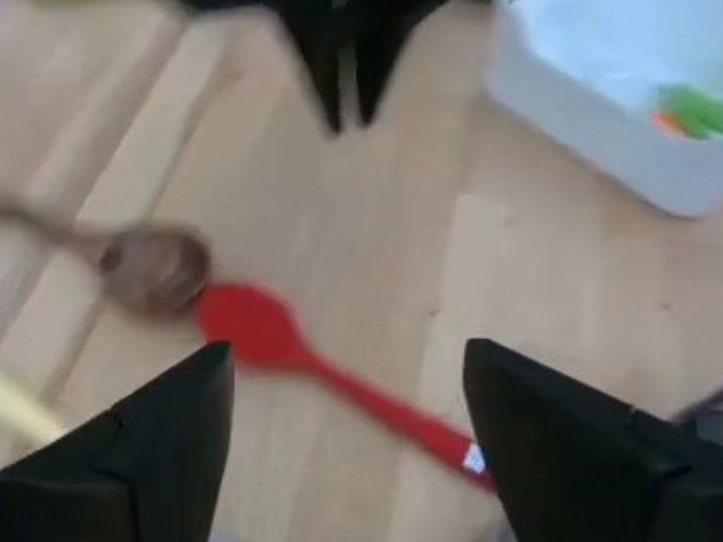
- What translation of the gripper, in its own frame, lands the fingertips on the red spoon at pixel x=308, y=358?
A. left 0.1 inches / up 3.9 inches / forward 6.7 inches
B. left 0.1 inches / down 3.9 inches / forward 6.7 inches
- B. left 0.1 inches / down 3.9 inches / forward 6.7 inches
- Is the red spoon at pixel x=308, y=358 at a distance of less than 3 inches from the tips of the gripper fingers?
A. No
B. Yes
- A. No
